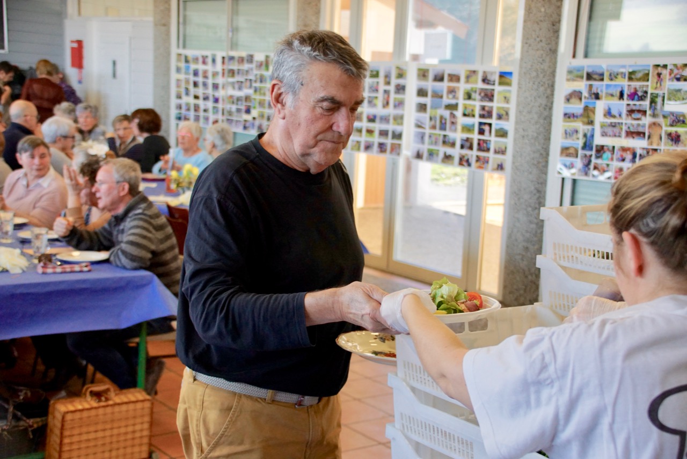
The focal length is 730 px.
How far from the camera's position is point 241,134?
7.88m

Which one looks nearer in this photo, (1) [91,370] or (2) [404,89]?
(1) [91,370]

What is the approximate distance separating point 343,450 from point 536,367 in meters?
2.56

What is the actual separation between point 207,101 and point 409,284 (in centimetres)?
374

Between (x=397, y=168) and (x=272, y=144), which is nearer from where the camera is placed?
(x=272, y=144)

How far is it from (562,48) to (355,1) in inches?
90.4

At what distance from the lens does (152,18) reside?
10734 mm

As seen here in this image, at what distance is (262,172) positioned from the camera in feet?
5.31

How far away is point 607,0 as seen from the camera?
169 inches

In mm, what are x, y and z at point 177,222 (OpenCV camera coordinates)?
(-1056, -44, 4645)

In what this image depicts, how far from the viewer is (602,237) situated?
7.64ft

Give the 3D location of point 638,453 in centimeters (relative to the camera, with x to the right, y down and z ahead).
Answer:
(42, 32, 104)

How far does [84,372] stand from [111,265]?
96 centimetres

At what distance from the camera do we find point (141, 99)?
10820 millimetres

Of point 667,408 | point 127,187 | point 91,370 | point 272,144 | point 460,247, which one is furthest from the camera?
point 460,247

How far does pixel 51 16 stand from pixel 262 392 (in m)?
12.7

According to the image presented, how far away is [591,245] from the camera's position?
2377 millimetres

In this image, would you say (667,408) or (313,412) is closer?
(667,408)

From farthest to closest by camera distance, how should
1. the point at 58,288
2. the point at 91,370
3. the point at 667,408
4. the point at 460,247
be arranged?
the point at 460,247
the point at 91,370
the point at 58,288
the point at 667,408

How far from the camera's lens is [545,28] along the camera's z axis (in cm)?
456

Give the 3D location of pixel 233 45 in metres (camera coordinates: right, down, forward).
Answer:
(-1.19, -1.99, 7.87)

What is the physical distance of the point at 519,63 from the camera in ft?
15.6

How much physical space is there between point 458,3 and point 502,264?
197 centimetres
